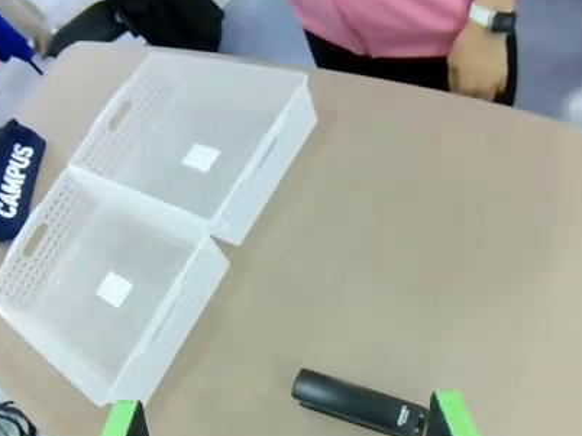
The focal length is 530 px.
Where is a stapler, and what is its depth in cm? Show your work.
Pixel: (361, 404)
Endpoints: (354, 423), (365, 387)
Size in pixels = √((365 - 354)² + (423 - 387)²) = 38 px
Physical size ≈ 3.2 cm
Depth = focal length × physical size / size in pixels = 530 × 3.2 / 38 = 44.6 cm
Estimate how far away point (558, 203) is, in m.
0.475
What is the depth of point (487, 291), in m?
0.468
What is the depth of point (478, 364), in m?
0.442
